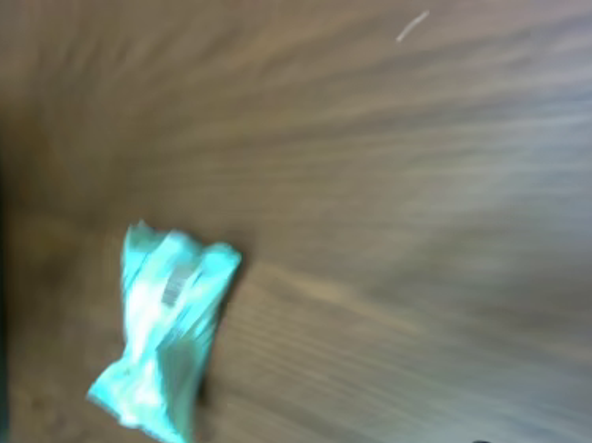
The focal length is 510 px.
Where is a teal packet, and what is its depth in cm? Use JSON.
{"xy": [176, 273], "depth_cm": 27.6}
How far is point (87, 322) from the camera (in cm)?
38.4
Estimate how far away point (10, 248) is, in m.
0.44
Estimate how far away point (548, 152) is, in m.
0.19
